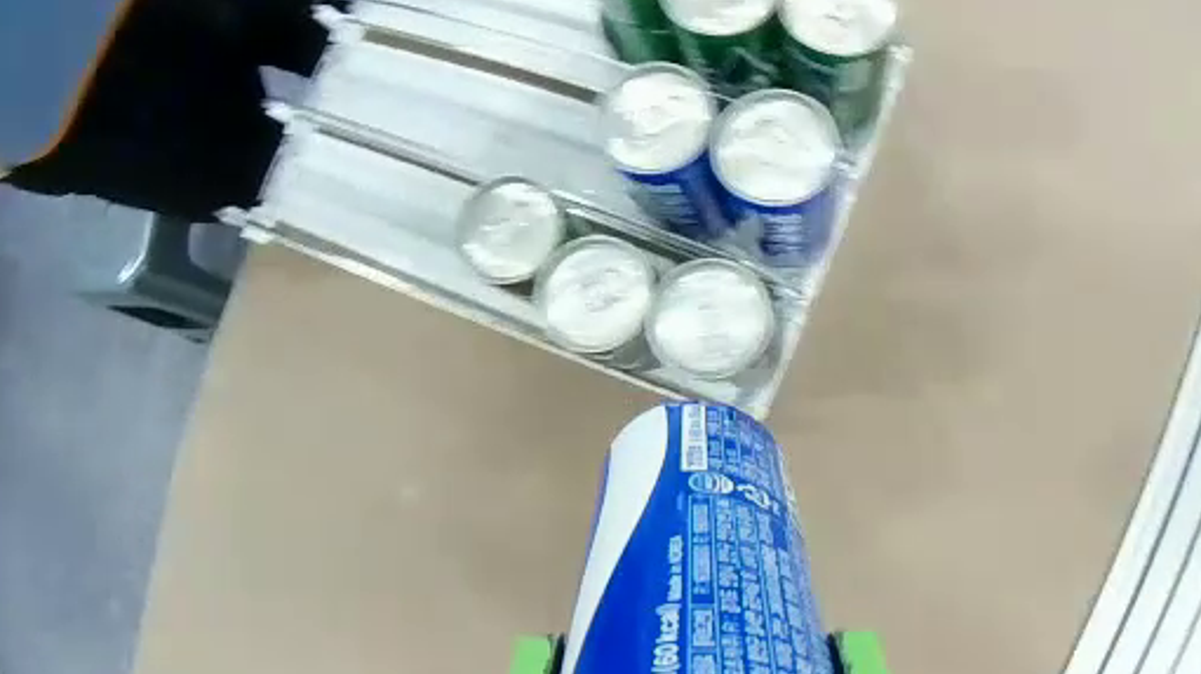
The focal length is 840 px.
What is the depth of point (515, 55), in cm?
49.8
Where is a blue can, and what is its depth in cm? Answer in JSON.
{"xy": [659, 111], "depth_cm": 34.6}
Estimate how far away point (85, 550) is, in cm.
154.7
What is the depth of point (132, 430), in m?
1.539
